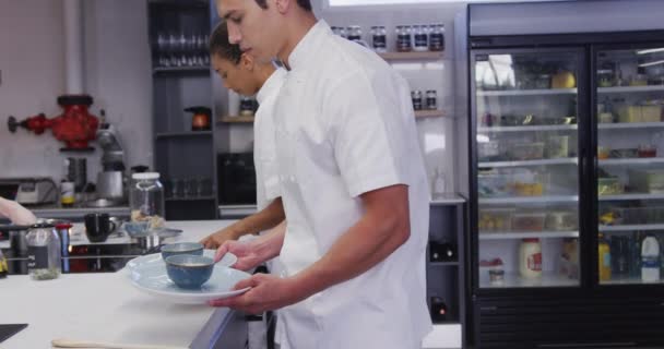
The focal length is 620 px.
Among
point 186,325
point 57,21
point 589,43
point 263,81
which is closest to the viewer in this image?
point 186,325

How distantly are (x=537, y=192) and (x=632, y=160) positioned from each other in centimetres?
65

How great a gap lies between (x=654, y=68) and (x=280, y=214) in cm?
338

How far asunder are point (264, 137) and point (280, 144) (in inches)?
33.8

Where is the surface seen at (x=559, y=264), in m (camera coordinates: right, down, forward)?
(1.69, 0.67, 4.59)

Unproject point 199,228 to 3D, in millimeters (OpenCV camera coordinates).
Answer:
(-596, 243, 2787)

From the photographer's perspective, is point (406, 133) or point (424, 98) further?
point (424, 98)

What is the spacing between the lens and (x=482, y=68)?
4.31 metres

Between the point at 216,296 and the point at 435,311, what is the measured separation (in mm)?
3367

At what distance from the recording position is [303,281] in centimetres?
125

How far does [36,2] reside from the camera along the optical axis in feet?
15.9

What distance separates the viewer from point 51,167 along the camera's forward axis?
4.88 metres

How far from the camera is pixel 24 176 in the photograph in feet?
16.0

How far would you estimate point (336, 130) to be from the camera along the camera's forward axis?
1.26 m

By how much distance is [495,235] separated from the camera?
14.0 feet

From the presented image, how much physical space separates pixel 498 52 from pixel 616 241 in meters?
1.60

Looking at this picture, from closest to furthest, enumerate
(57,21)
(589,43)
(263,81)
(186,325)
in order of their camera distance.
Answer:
(186,325) → (263,81) → (589,43) → (57,21)

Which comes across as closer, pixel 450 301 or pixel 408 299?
pixel 408 299

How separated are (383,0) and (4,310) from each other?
3901 mm

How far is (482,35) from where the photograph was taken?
4.05 metres

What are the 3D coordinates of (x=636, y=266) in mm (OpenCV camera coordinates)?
(2132, 647, 4348)

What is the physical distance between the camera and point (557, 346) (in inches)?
161

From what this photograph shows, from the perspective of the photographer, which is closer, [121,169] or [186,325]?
[186,325]
